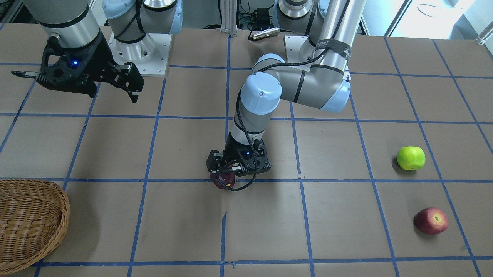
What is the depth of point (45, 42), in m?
1.115
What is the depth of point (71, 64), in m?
0.420
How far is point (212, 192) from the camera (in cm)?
83.0
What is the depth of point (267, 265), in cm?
73.6
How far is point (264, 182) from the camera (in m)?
0.858
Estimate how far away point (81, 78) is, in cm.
41.6
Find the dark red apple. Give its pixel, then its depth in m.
(228, 178), 0.785 m
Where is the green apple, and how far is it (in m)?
(410, 158), 0.846 m
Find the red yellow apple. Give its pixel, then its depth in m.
(431, 221), 0.757 m
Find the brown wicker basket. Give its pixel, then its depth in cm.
(34, 213), 75.7 cm
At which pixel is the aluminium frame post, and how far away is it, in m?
(229, 8), 1.090 m
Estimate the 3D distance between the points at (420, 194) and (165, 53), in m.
1.065
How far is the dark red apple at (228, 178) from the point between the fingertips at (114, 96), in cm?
37.0
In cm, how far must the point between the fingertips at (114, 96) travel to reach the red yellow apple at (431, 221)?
89.0
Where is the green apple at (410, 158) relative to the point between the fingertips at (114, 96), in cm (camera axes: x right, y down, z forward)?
80.5, 15.4, 25.7
